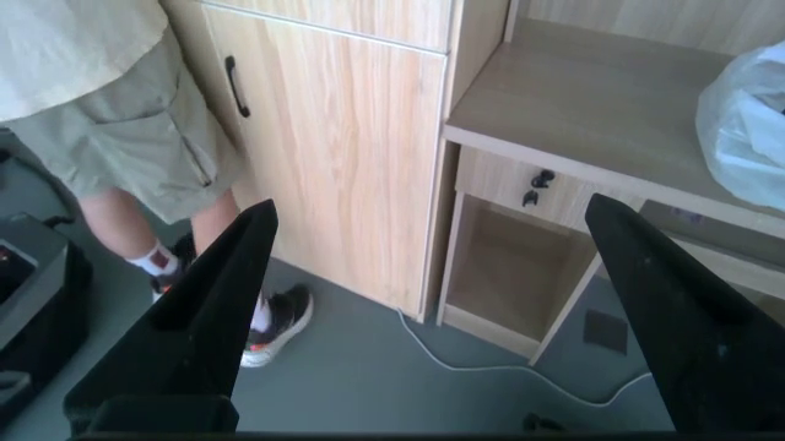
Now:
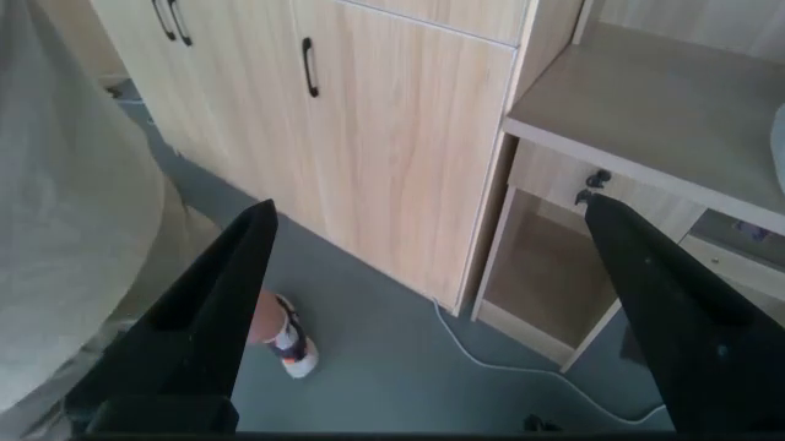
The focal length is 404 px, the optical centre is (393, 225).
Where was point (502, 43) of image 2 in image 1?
[431, 51]
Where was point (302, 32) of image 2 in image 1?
[224, 51]
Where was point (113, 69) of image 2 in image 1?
hidden
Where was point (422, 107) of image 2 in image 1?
[359, 120]
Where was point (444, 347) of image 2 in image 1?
[413, 356]
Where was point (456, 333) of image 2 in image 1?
[424, 340]
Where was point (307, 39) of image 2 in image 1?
[230, 58]
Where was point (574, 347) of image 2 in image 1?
[539, 340]
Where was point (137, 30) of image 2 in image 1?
hidden
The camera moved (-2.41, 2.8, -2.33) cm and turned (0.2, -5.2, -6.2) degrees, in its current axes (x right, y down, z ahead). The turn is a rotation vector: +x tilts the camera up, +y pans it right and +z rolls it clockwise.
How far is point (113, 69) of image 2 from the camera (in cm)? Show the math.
In image 1: hidden, so can't triangulate
Depth ≈ 148.1 cm
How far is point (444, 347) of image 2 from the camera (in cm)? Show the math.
In image 1: (413, 356)
Lens distortion: small
Corrected for the turn = (413, 356) rotated by (-0.2, 5.2, 6.2) degrees = (435, 362)
Parallax in y = 362 − 347 = 15 px
Pixels from centre = 362 − 225 = 137 px
Depth = (focal length × move down − pixels from centre × move ahead) ÷ parallax = (404 × 2.8 − 137 × (-2.33)) ÷ 15 = (1131.2 − (-319.21)) ÷ 15 = 1450.41 ÷ 15 = 96.7 cm
